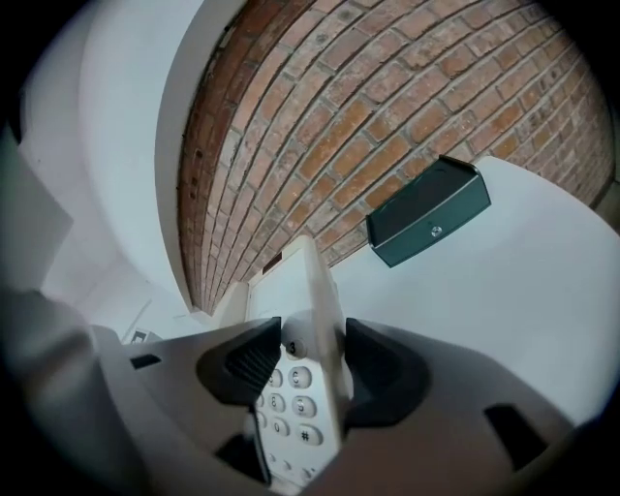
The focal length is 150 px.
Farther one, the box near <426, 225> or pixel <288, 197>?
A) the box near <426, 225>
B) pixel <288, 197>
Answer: B) pixel <288, 197>
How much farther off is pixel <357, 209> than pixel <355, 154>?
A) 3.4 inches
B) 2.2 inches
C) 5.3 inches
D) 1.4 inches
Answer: A) 3.4 inches
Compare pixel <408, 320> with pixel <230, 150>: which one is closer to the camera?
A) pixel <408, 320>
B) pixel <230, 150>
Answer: A) pixel <408, 320>
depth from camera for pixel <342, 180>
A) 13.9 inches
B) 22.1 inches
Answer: A) 13.9 inches
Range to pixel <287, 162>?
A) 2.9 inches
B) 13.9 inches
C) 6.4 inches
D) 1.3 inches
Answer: B) 13.9 inches
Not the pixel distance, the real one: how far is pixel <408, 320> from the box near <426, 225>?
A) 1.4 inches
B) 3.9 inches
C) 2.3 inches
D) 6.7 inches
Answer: D) 6.7 inches
